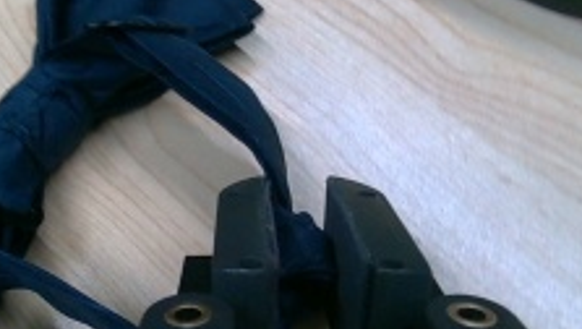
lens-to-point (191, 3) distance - 0.130 metres
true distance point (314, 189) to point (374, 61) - 0.037 metres
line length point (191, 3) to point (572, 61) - 0.087 metres
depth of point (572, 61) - 0.134 metres
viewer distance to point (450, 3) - 0.145 metres
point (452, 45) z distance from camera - 0.139 metres
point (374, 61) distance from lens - 0.138 metres
